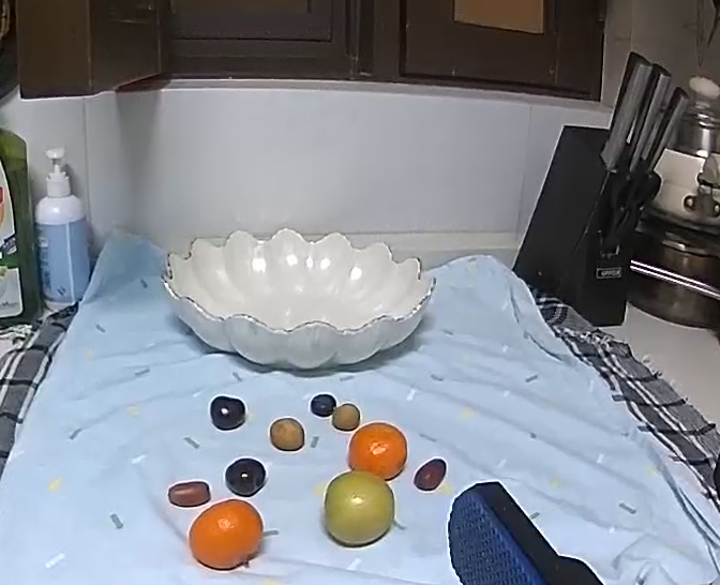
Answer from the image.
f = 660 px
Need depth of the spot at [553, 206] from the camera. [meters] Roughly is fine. 0.83
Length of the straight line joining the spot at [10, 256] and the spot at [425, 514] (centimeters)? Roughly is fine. 49
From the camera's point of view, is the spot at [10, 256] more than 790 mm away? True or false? false
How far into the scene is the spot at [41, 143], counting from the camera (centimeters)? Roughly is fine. 69
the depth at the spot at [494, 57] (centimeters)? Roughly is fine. 92
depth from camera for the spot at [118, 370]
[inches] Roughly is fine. 23
